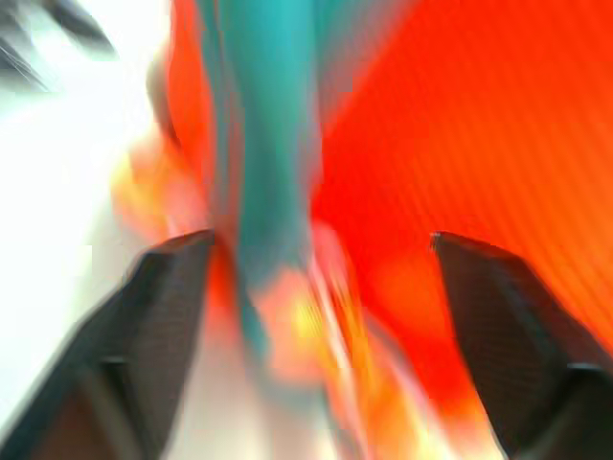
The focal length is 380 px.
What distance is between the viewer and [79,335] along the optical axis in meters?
0.064

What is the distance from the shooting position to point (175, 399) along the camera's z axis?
0.075 m

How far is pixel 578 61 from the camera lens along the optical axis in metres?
0.106

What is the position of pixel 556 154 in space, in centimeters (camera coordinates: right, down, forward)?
(7.7, -2.3, 11.3)

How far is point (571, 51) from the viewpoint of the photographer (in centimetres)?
10.7

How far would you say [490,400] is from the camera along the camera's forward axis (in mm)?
74

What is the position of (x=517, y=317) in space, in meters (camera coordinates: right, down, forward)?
(0.038, 0.015, 0.065)

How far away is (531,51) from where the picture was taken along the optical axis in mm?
112

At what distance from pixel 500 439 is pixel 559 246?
68mm

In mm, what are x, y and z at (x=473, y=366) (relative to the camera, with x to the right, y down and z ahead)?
(37, 30, 81)

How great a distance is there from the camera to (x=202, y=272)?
0.308 feet

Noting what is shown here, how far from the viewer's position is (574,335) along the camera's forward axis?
0.062 m

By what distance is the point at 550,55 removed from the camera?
109 mm
